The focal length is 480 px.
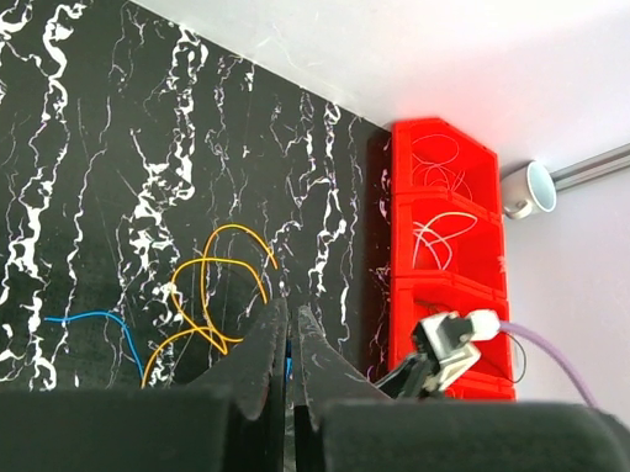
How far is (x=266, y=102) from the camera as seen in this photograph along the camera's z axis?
2.027 ft

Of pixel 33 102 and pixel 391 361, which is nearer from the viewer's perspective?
pixel 33 102

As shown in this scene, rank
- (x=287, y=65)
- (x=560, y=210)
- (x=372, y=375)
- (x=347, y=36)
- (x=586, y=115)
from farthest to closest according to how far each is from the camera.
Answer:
(x=560, y=210) → (x=586, y=115) → (x=287, y=65) → (x=347, y=36) → (x=372, y=375)

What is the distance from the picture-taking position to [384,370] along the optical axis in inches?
3.63

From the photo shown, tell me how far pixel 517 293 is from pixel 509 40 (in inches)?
18.03

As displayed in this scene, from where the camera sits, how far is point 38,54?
457mm

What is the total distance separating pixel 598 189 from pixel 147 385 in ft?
2.456

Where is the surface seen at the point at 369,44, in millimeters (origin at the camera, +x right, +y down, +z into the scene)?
(65, -229, 588)

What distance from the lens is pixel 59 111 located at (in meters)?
0.454

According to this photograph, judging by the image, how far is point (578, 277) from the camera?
784 mm

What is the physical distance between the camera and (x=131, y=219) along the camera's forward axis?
0.467 m

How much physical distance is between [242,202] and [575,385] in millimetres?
590

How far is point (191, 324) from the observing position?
475mm

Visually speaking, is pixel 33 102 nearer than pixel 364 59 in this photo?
Yes

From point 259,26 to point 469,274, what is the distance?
450 millimetres

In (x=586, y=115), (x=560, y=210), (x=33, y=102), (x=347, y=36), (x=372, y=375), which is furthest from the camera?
(x=560, y=210)

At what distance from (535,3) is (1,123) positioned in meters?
0.543

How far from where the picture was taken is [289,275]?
56.4cm

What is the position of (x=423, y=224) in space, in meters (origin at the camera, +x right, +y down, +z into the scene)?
(0.155, -0.015, 0.695)

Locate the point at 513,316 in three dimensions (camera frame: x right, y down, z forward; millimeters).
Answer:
(351, 142, 854)

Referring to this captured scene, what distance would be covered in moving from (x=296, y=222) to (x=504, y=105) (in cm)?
34.3

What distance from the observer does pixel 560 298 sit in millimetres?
797

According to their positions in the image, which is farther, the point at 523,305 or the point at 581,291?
the point at 523,305
